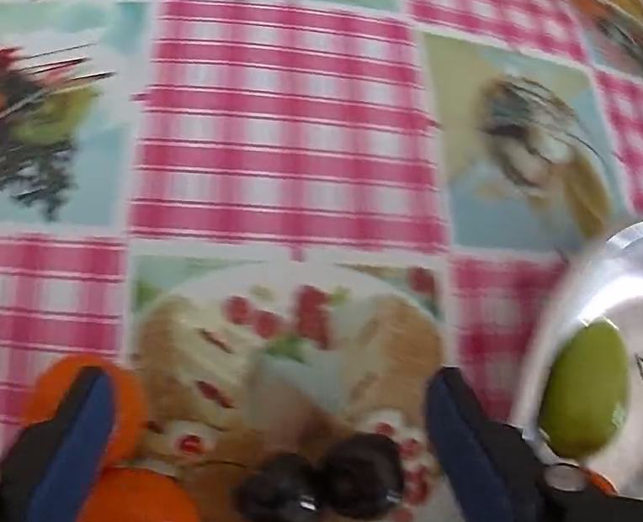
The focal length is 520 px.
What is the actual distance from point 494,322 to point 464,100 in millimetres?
108

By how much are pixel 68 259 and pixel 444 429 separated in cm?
13.9

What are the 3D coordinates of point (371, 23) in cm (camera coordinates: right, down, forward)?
(2.7, -11.8, 23.9)

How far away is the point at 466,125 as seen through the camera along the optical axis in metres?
0.232

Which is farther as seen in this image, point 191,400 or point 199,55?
point 199,55

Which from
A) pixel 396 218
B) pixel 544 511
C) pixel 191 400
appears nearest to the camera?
pixel 544 511

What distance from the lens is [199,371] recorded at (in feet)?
0.555

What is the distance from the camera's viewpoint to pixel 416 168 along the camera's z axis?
8.52 inches

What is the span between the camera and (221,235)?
186mm

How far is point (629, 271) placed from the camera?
21.3cm

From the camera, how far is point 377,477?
0.148 m

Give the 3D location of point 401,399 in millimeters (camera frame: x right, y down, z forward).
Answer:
(30, 51, 183)

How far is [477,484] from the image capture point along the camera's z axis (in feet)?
0.281

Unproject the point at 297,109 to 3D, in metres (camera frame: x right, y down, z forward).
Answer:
(-0.009, -0.064, 0.212)

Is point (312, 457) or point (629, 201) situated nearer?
point (312, 457)

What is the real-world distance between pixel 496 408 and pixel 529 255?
69 mm

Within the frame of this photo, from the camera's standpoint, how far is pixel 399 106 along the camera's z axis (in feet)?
0.739

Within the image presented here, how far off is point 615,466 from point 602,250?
0.100 meters

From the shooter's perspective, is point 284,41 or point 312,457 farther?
point 284,41

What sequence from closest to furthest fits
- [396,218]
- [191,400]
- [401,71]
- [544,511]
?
[544,511] → [191,400] → [396,218] → [401,71]

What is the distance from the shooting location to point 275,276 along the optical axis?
0.186 m

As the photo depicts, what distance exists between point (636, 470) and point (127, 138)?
0.270 m

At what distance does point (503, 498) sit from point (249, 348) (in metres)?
0.115
